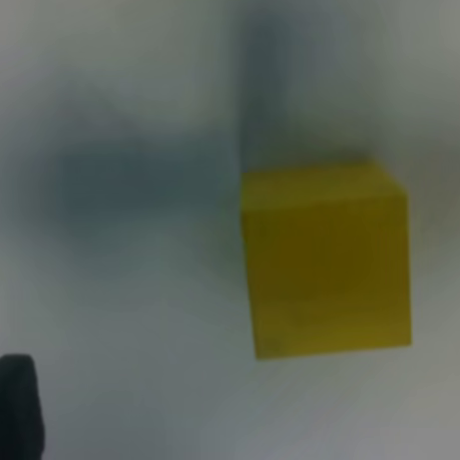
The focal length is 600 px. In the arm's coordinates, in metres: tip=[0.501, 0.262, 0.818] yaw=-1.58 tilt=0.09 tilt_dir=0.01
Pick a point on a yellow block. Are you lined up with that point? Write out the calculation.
Yellow block: at (325, 235)
Going straight down, the gripper lands at: (265, 306)
Error right in the image ~ 0.015 m
Error up in the image ~ 0.019 m
Image right, in the arm's axes = (cos(yaw), sin(yaw)) = (cos(-1.58), sin(-1.58)) = (-0.009, -1.000)
Image up, in the arm's axes = (-sin(yaw), cos(yaw)) = (1.000, -0.009)
Move = error right * image right + error up * image up = 0.015 * (-0.009, -1.000) + 0.019 * (1.000, -0.009) = (0.019, -0.015) m
Goal = tip + move = (0.501, 0.262) + (0.019, -0.015) = (0.520, 0.247) m
Length of the move = sqrt(0.019**2 + (-0.015)**2) = 0.024 m
Lined up (within 0.02 m)? 0.024 >= 0.02, so no
